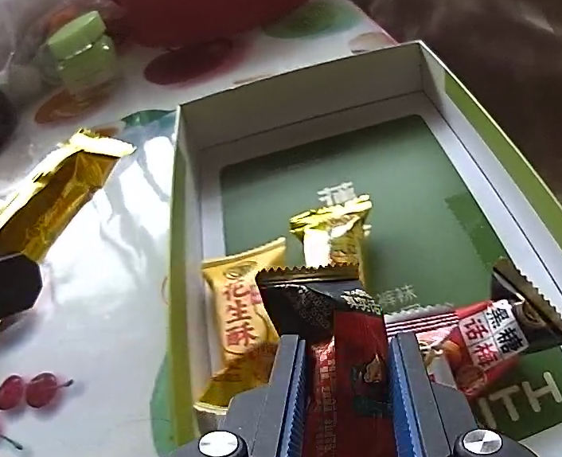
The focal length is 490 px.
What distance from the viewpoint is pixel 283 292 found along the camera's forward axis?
4.89 inches

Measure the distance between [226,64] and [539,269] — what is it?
29.0cm

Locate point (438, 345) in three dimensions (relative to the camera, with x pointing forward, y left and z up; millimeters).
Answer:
(142, -48, -36)

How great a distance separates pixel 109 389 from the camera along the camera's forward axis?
195mm

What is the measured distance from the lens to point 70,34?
36.0 centimetres

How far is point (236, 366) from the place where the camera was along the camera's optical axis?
166 mm

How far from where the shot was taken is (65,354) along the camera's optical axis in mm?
213

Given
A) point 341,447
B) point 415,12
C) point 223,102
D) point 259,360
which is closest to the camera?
point 341,447

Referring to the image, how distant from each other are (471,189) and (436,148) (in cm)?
3.6

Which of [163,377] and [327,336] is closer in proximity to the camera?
[327,336]

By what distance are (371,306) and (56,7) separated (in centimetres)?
45.8

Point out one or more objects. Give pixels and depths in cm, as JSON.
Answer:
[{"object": "green-rimmed box", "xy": [512, 174], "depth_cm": 18.9}, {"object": "red-black snack packet", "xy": [349, 357], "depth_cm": 11.4}]

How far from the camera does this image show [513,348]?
5.48 inches

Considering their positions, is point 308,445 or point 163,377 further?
point 163,377

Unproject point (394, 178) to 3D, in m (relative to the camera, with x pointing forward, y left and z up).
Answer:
(0.236, -0.056, 0.025)

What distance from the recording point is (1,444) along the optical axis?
18.5cm

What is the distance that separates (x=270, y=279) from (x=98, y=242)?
0.167 meters

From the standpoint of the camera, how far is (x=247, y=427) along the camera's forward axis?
8.6 cm
